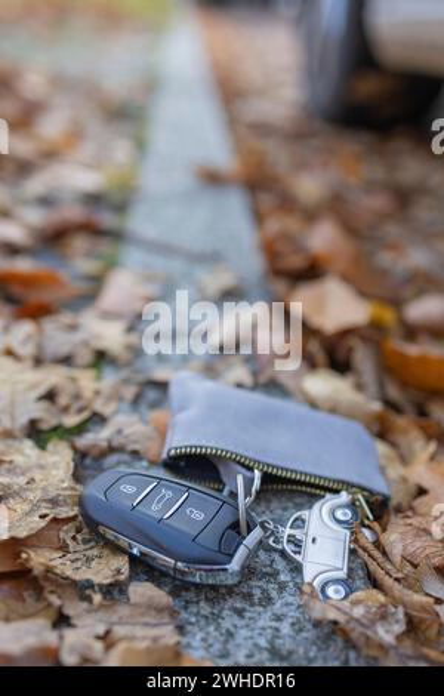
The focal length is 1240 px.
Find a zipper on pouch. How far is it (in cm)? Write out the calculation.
Location: (290, 474)
Endpoints: (172, 447), (379, 502)
Size in the image = √((379 - 172)² + (502 - 447)²) = 214 px
True size ≈ 9.6 cm
Distance from the camera = focal length × true size / size in the image = 1240 × 9.6 / 214 = 55.6 cm
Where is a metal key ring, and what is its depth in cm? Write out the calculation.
Location: (241, 505)
Endpoints: (239, 474), (244, 535)
Size in the image = √((244 - 239)² + (535 - 474)²) = 61 px
True size ≈ 2.5 cm
Distance from the camera = focal length × true size / size in the image = 1240 × 2.5 / 61 = 50.8 cm
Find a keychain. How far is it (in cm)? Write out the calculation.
Location: (216, 529)
Endpoints: (80, 505), (347, 550)
Size in the image = √((347 - 80)² + (550 - 505)²) = 271 px
True size ≈ 10.9 cm
Distance from the camera = focal length × true size / size in the image = 1240 × 10.9 / 271 = 49.9 cm
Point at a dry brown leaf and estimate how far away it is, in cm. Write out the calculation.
Location: (117, 627)
Endpoints: (49, 600), (178, 638)
Size in the image = √((178 - 49)² + (638 - 600)²) = 134 px
True size ≈ 5.1 cm
Distance from the camera = focal length × true size / size in the image = 1240 × 5.1 / 134 = 47.2 cm
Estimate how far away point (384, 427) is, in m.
0.64
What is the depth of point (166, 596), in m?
0.48
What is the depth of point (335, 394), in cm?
64.6
